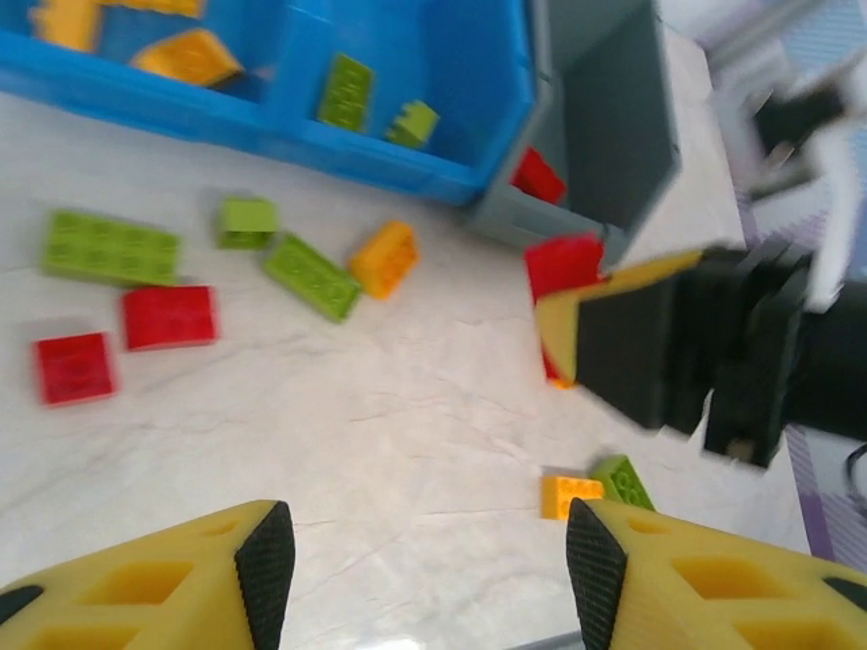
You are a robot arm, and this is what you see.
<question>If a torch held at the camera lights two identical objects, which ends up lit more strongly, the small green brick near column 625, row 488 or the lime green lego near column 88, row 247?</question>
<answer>the lime green lego</answer>
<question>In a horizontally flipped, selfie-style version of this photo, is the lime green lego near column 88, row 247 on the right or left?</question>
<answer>right</answer>
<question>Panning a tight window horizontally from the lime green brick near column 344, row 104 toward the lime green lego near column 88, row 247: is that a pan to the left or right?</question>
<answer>left</answer>
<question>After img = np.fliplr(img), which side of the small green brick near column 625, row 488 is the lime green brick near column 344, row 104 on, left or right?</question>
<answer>right</answer>
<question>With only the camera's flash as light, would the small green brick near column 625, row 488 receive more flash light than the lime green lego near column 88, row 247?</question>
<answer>no</answer>
